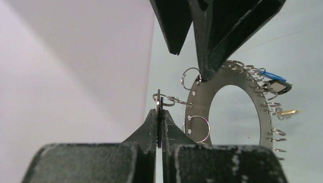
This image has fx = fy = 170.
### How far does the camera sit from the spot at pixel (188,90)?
529 millimeters

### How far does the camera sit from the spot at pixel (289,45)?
314 millimeters

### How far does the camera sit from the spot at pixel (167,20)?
168 millimeters

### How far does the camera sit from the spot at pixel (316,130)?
261 millimeters

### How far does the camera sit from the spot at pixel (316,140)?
259 millimeters

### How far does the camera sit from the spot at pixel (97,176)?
31 millimeters

